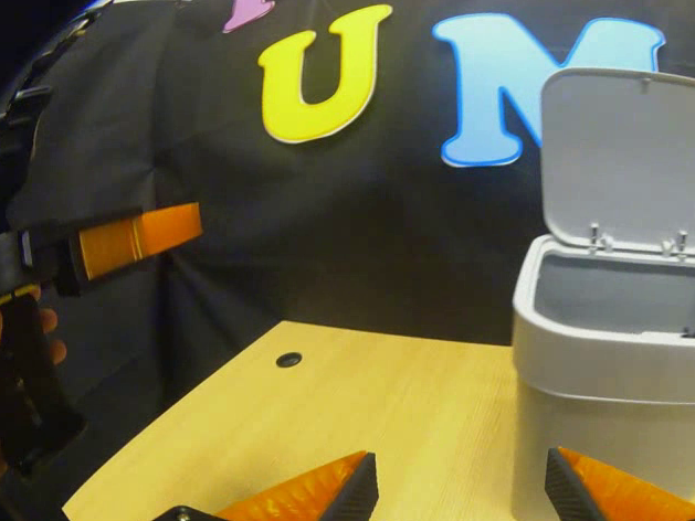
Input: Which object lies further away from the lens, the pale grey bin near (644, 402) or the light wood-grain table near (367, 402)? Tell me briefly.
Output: The light wood-grain table, I'd say.
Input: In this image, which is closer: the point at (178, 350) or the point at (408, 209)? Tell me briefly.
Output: Closer: the point at (408, 209)
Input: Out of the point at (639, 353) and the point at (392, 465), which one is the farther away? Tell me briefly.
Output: The point at (392, 465) is the more distant one.
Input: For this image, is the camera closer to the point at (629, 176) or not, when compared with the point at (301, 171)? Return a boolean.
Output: true
